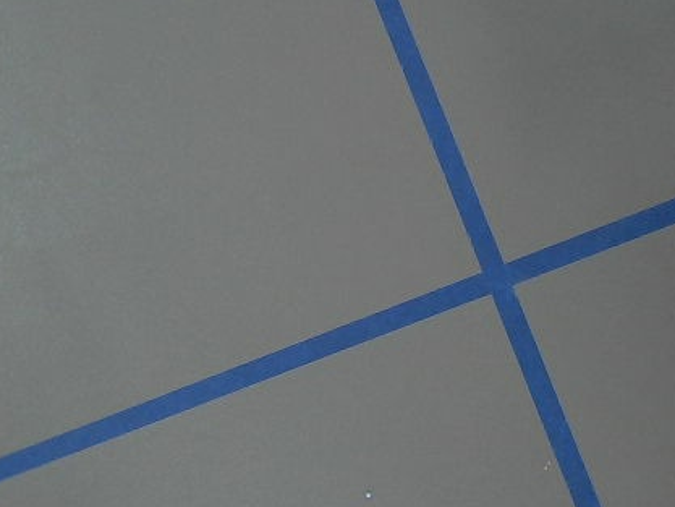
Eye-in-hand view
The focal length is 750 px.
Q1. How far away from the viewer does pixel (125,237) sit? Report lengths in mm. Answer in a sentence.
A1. Looking through the camera, pixel (125,237) is about 350 mm away.

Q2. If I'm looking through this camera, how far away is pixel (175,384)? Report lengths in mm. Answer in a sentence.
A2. Pixel (175,384) sits 344 mm from the camera.

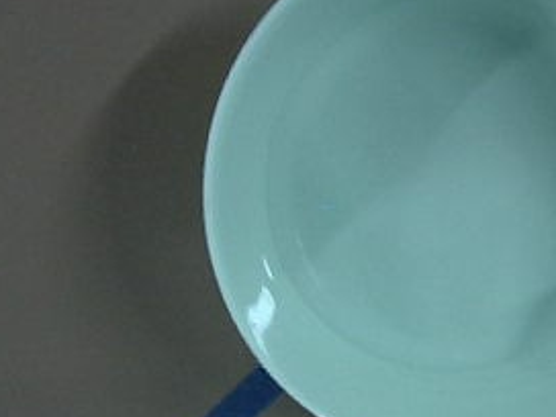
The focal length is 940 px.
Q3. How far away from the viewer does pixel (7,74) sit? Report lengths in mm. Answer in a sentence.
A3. Looking through the camera, pixel (7,74) is about 249 mm away.

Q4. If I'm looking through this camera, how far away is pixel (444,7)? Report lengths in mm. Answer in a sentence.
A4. Pixel (444,7) sits 233 mm from the camera.

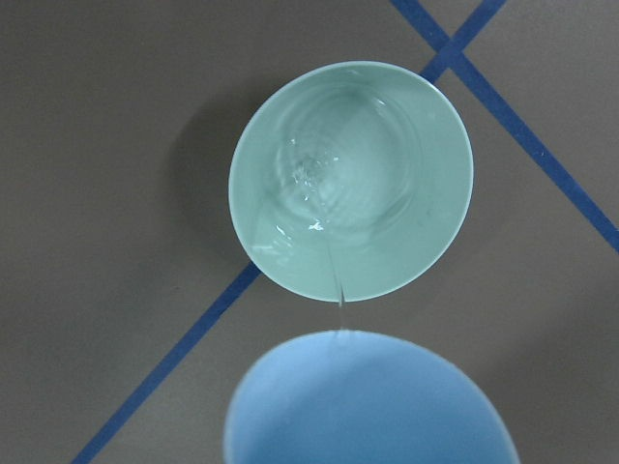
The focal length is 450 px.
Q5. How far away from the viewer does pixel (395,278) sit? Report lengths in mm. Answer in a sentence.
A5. Looking through the camera, pixel (395,278) is about 243 mm away.

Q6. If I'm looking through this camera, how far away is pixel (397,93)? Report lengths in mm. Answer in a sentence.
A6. Pixel (397,93) sits 220 mm from the camera.

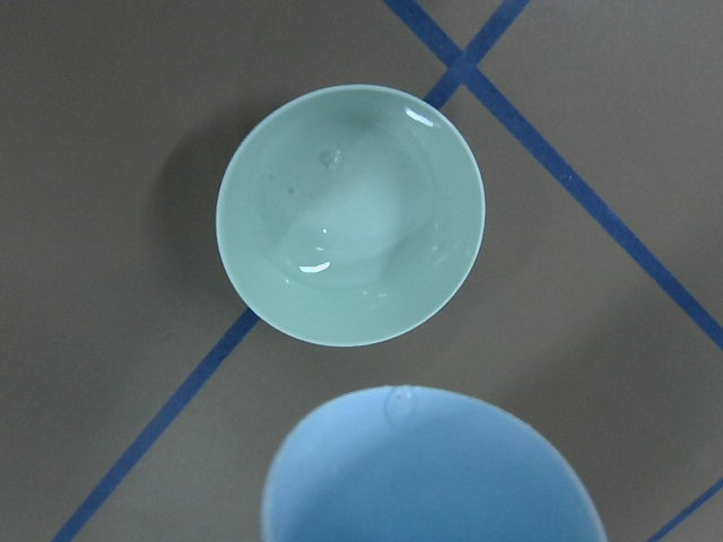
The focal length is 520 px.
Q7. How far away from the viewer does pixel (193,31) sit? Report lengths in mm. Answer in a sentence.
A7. Looking through the camera, pixel (193,31) is about 229 mm away.

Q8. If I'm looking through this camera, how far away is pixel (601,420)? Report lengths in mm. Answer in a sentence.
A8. Pixel (601,420) sits 357 mm from the camera.

